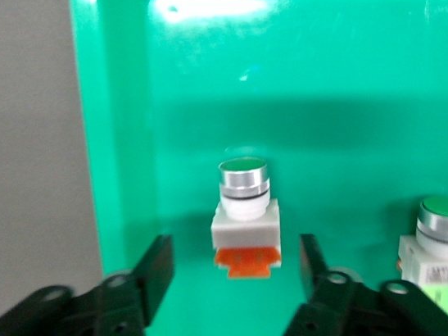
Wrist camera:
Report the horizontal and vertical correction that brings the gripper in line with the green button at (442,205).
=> 11.7 cm right and 2.5 cm up.
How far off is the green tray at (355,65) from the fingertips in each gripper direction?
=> Move 6.3 cm right, 10.3 cm up and 1.6 cm forward.
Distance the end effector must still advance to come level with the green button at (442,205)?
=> 1.9 cm more.
